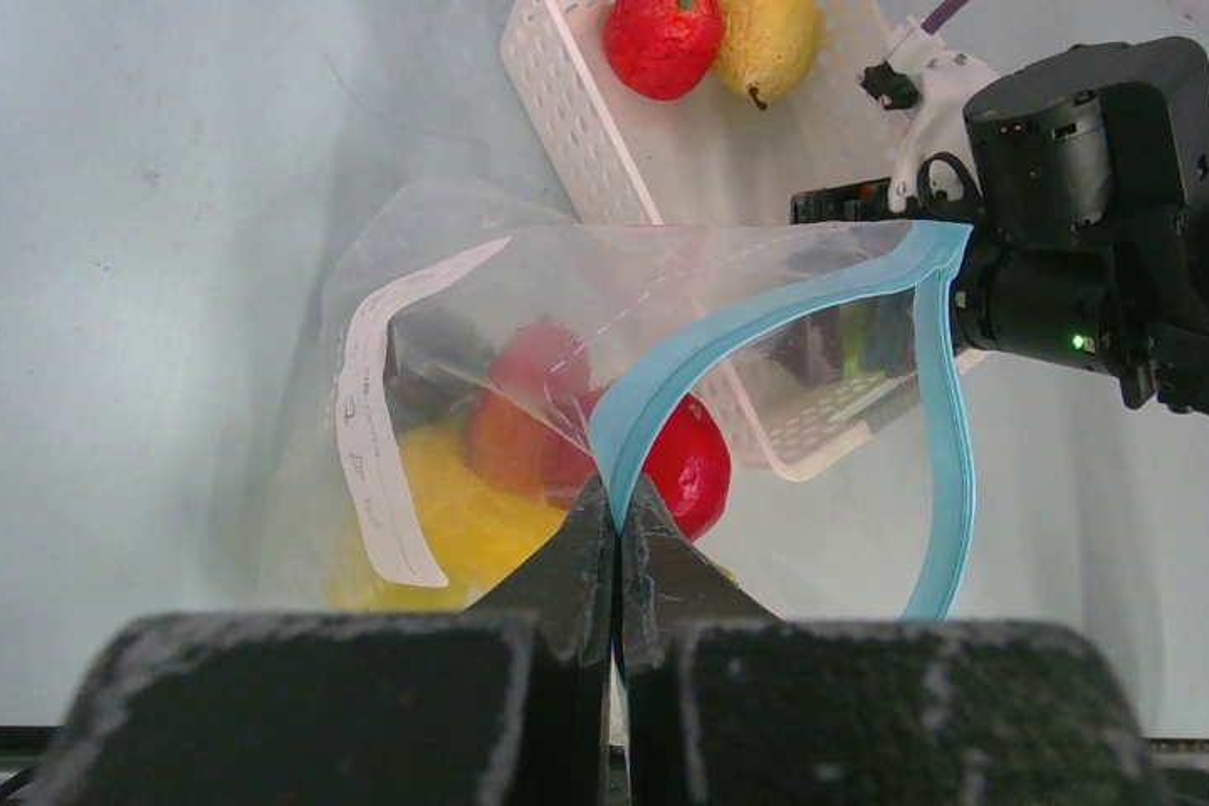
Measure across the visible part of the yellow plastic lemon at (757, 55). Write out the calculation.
True size ≈ 5.8 cm
Endpoints: (719, 55), (816, 55)
Apparent size = 816 - 719 = 97 px
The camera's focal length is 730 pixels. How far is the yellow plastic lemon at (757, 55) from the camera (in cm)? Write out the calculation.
Depth = focal length * true size / apparent size = 730 * 5.8 / 97 = 43.6 cm
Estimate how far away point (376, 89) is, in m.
0.375
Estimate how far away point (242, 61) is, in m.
0.349
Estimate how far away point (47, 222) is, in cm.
30.8
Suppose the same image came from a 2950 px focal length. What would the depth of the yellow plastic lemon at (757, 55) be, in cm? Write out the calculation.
Depth = focal length * true size / apparent size = 2950 * 5.8 / 97 = 176.4 cm
